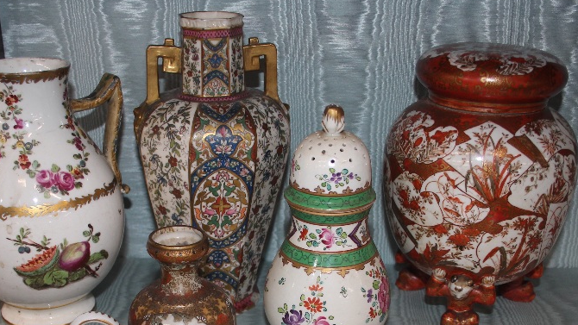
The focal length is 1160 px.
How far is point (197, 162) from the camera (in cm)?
91.6
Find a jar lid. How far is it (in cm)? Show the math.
Location: (491, 73)
Endpoints: (417, 71), (567, 77)
Size in pixels = √((567 − 417)² + (77 − 71)²) = 150 px
True size ≈ 11.6 cm
Distance = focal length × true size / size in pixels = 1160 × 11.6 / 150 = 89.7 cm
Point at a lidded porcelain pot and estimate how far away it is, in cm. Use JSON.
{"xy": [479, 177], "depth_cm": 89.4}
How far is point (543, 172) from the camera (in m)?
0.897
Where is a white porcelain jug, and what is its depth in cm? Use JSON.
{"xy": [36, 190], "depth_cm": 88.2}
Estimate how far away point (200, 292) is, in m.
0.868
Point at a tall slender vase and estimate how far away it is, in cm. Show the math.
Location: (215, 144)
Endpoints: (202, 12), (238, 309)
Size in pixels = √((238 − 202)² + (309 − 12)²) = 299 px
True size ≈ 24.1 cm
Distance = focal length × true size / size in pixels = 1160 × 24.1 / 299 = 93.5 cm
